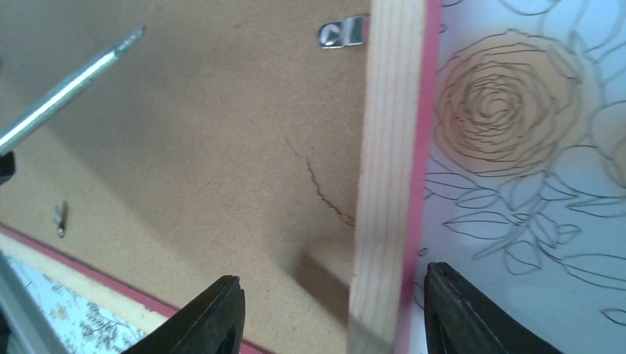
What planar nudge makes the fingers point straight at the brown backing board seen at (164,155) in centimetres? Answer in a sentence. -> To point right at the brown backing board seen at (164,155), I need to shift 7.0 cm to the left and 2.1 cm up.
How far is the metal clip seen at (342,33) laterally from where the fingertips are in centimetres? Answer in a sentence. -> For the fingers to line up with the metal clip seen at (342,33), the hand should shift 0.5 cm to the right.
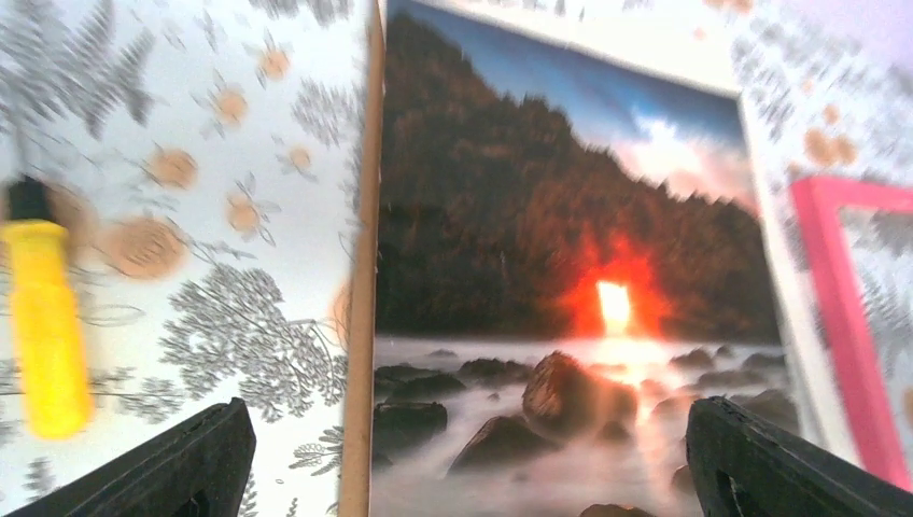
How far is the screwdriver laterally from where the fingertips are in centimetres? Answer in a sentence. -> For the fingers to line up with the screwdriver, the hand should shift 15.9 cm to the left.
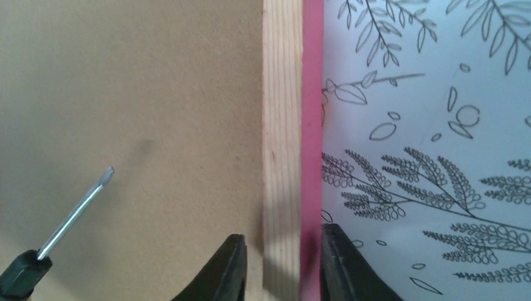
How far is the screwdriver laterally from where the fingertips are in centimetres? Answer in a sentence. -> For the fingers to line up with the screwdriver, the hand should shift 9.7 cm to the left.
